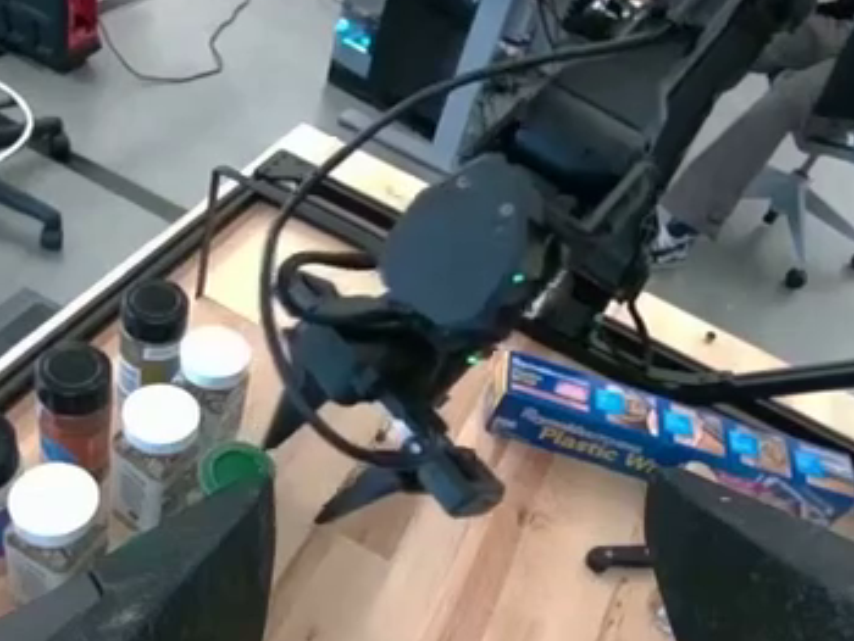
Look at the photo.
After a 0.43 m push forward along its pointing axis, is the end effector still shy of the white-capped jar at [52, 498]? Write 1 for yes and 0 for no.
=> 0
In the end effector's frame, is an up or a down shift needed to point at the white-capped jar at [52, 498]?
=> Down
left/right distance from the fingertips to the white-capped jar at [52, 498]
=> Left by 182 mm
